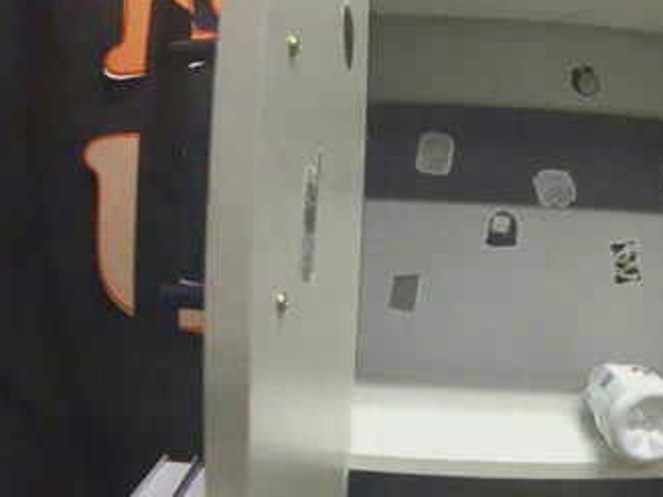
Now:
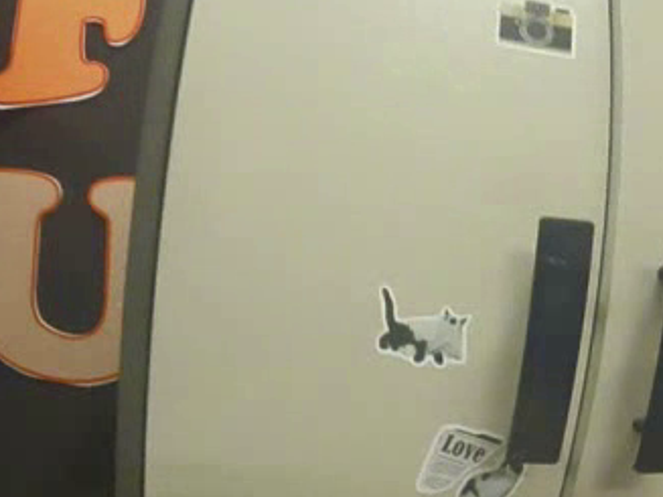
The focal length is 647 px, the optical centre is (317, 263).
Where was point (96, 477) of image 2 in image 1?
hidden
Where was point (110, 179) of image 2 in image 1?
hidden
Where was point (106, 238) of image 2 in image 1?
hidden
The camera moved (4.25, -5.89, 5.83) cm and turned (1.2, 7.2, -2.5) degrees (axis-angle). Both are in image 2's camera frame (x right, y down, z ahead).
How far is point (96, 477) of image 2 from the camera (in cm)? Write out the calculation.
In image 1: hidden, so can't triangulate
Estimated depth ≈ 81.0 cm
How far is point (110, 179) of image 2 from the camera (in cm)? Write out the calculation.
In image 1: hidden, so can't triangulate
Estimated depth ≈ 79.6 cm
